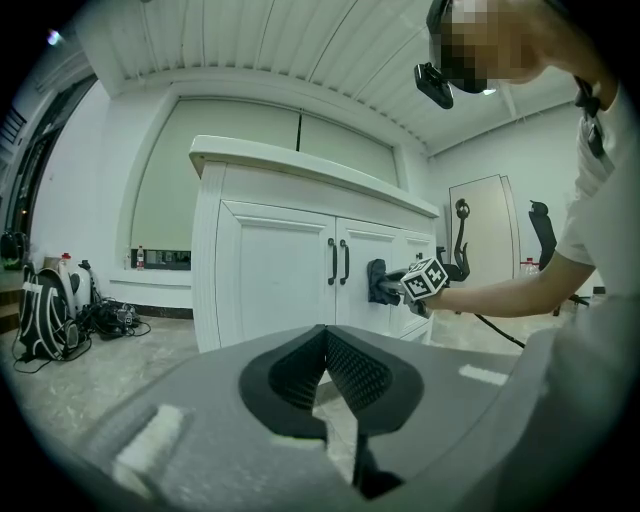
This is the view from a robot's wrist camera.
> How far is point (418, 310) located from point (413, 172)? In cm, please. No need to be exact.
I get 270 cm.
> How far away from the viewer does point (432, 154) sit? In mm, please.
It's roughly 2316 mm from the lens.
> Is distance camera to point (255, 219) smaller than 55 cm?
yes
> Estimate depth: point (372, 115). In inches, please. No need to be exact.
Somewhere near 70 in.
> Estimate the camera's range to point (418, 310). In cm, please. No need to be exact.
I'd estimate 35 cm.
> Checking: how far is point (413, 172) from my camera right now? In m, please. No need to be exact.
I'd say 2.16 m.
